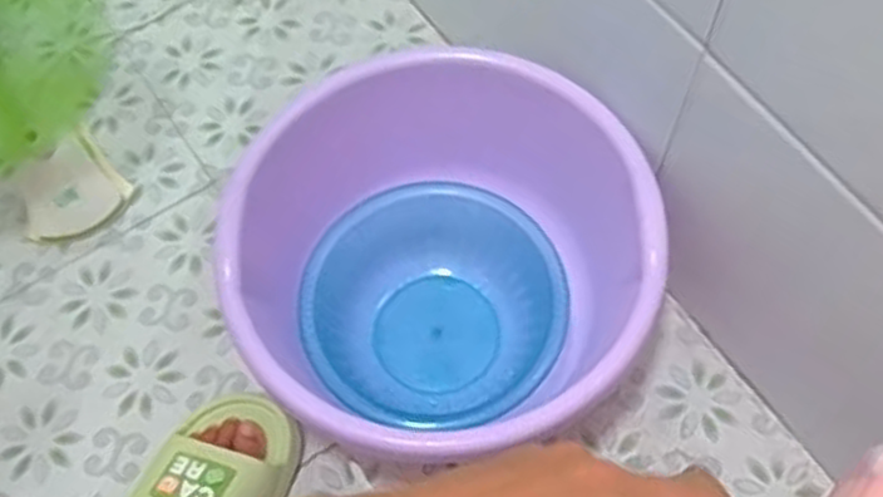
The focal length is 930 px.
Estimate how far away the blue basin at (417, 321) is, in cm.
82.3
